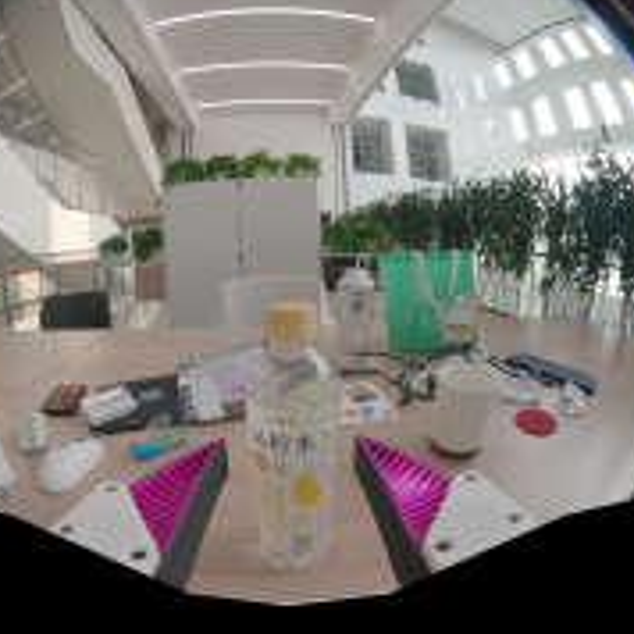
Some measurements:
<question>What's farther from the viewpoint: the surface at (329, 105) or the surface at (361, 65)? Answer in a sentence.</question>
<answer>The surface at (329, 105) is deeper.</answer>
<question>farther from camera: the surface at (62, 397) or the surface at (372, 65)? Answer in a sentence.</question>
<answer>The surface at (372, 65) is deeper.</answer>
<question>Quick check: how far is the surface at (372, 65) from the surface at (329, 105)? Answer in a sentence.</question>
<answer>I'd say 2.89 metres.</answer>
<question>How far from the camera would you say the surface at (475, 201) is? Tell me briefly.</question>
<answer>About 3.06 metres.</answer>
